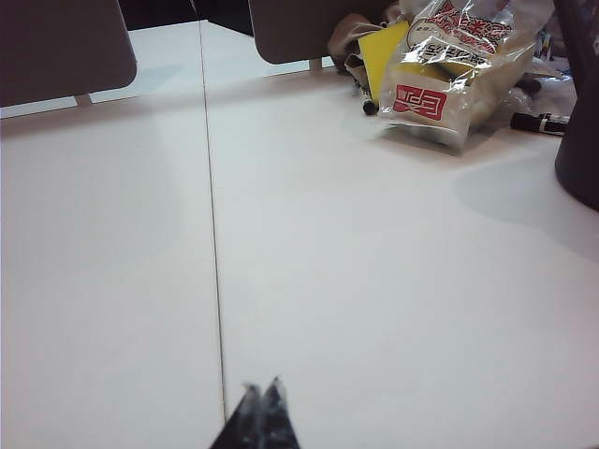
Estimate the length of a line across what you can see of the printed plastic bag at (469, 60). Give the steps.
Actual size ~ 13.2 cm
Opposite edges: (411, 27), (513, 85)
Size in pixels = sqrt((513 - 411)**2 + (85 - 27)**2) = 117 px
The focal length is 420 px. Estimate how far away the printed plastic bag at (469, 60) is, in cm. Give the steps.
Depth = focal length * actual size / size in pixels = 420 * 13.2 / 117 = 47.4 cm
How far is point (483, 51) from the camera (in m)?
0.45
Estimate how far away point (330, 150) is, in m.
0.49
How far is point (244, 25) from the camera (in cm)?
116.2
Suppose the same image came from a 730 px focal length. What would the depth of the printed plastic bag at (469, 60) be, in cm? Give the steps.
Depth = focal length * actual size / size in pixels = 730 * 13.2 / 117 = 82.4 cm
